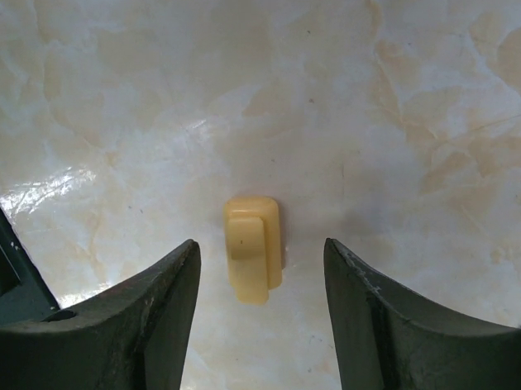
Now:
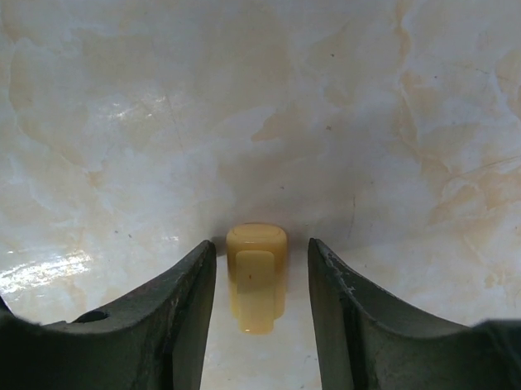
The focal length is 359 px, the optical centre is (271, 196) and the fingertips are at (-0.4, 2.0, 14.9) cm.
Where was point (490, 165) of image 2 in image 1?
[478, 129]
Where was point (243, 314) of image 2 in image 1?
[237, 281]
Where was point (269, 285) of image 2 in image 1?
[260, 250]
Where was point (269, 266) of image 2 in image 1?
[259, 231]
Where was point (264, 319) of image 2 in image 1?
[257, 287]
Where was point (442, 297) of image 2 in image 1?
[445, 274]
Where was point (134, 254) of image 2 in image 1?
[145, 229]
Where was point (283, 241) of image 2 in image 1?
[273, 210]
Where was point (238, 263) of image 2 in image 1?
[230, 230]
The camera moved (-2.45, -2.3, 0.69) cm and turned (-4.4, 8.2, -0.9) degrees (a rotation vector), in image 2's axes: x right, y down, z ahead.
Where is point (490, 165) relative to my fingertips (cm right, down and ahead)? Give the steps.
In image 1: (478, 129)
Lens distortion: small
Without the rotation = (478, 129) rotated by (4.4, -8.2, 0.9) degrees = (418, 108)
Shift in x = 418 - 490 = -72 px
Pixels from centre = 418 - 271 = 147 px
Depth = (focal length · move right - pixels from centre · move ahead) / shift = (359 · (-2.45) - 147 · 0.69) / (-72) = (-879.55 - 101.43) / (-72) = -980.98 / (-72) = 13.6 cm
Right of the camera = (x - centre x) · depth / focal length = (490 - 271) · 13.6 / 359 = 8.3 cm
Down from the camera = (y - centre y) · depth / focal length = (165 - 196) · 13.6 / 359 = -1.2 cm
Offset = (right, down, depth) - fingertips = (8.3, -1.2, 13.6) - (-0.4, 2.0, 14.9) = (8.7, -3.2, -1.3) cm
Between the fingers? no
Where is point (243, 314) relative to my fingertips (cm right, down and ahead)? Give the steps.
In image 1: (237, 281)
Lens distortion: small
Without the rotation = (237, 281) rotated by (4.4, -8.2, 0.9) degrees = (184, 253)
Shift in y = 253 - 314 = -61 px
Pixels from centre = 253 - 196 = 57 px
Depth = (focal length · move down - pixels from centre · move ahead) / shift = (359 · (-2.3) - 57 · 0.69) / (-61) = (-825.7 - 39.33) / (-61) = -865.03 / (-61) = 14.2 cm
Right of the camera = (x - centre x) · depth / focal length = (243 - 271) · 14.2 / 359 = -1.1 cm
Down from the camera = (y - centre y) · depth / focal length = (314 - 196) · 14.2 / 359 = 4.7 cm
Offset = (right, down, depth) - fingertips = (-1.1, 4.7, 14.2) - (-0.4, 2.0, 14.9) = (-0.7, 2.7, -0.7) cm
Between the fingers? maybe
